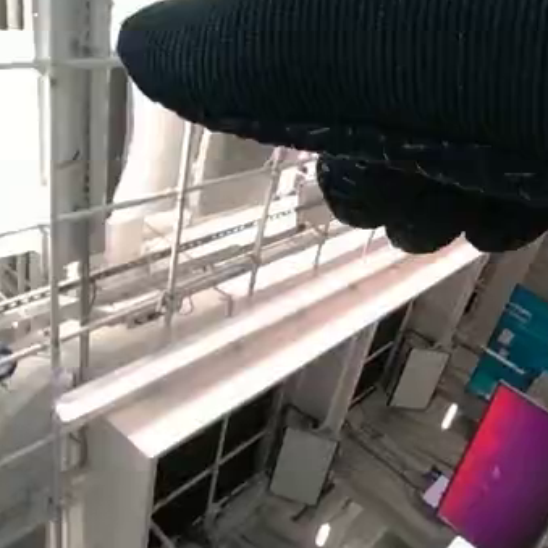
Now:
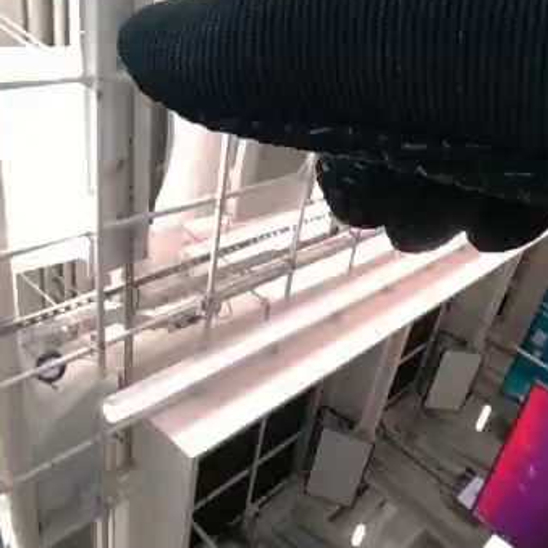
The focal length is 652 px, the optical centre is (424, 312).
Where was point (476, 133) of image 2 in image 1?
on the gripper
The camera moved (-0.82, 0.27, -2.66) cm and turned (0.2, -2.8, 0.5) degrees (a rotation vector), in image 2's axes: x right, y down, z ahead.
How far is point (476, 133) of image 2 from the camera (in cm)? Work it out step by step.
Same point in image 1: it moves with the camera, so can't triangulate
Depth ≈ 6.4 cm
